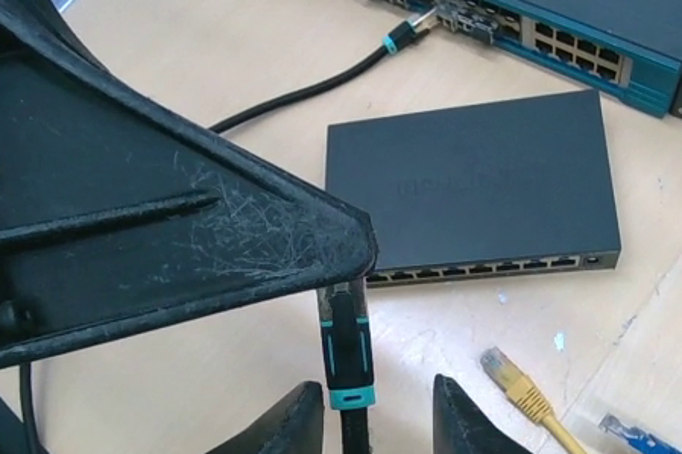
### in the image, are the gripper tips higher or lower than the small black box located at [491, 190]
Lower.

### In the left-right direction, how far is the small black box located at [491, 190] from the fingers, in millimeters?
Right: 56 mm.

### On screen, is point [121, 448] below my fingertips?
Yes.

